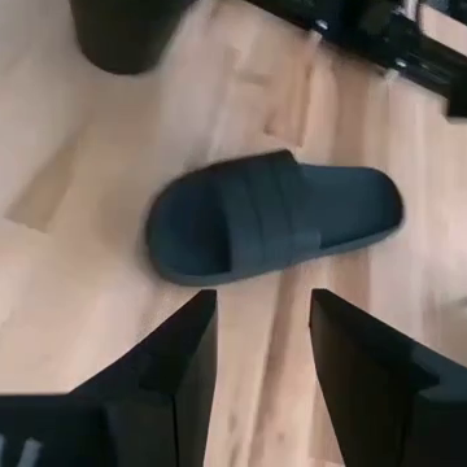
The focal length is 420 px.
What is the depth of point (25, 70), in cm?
35.3
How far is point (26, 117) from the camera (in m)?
0.335
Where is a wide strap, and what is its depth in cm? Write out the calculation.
Position in the image: (261, 180)
Endpoints: (256, 156), (278, 267)
Apparent size = sqrt((278 - 256)**2 + (267 - 156)**2) = 113 px
Actual size ~ 8.7 cm
Distance from the camera = focal length * actual size / apparent size = 420 * 8.7 / 113 = 32.3 cm
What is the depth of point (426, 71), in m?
0.529
